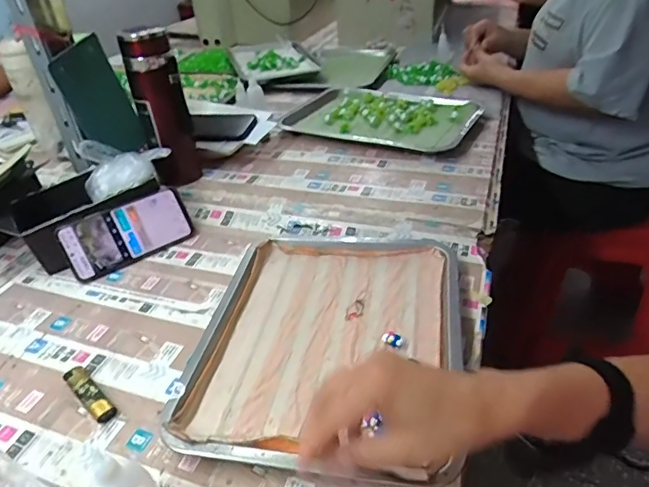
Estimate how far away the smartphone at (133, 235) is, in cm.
64.4
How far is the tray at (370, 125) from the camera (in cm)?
87.8
